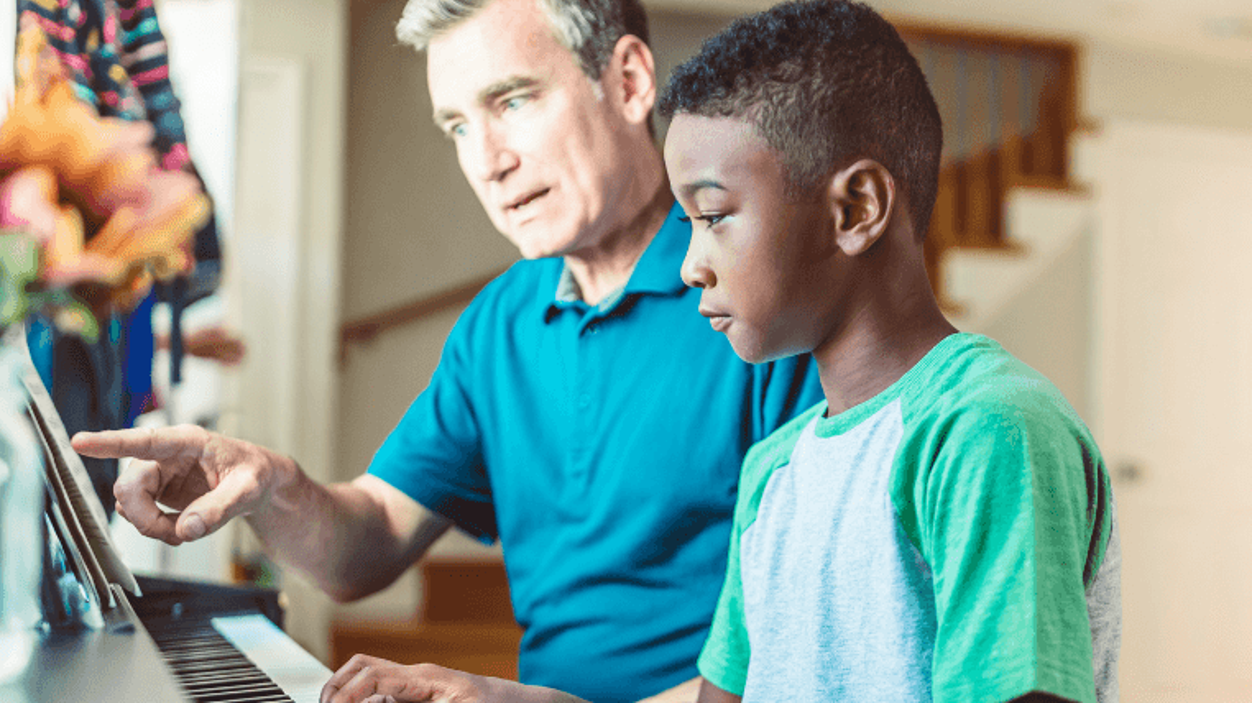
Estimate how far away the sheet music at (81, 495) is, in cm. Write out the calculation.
Opposite edges: (23, 379), (124, 605)
Physical size: about 19.4 cm
Apparent size = sqrt((124 - 23)^2 + (605 - 379)^2) = 248 px
Focal length: about 1250 px
Depth = focal length * physical size / apparent size = 1250 * 19.4 / 248 = 97.8 cm
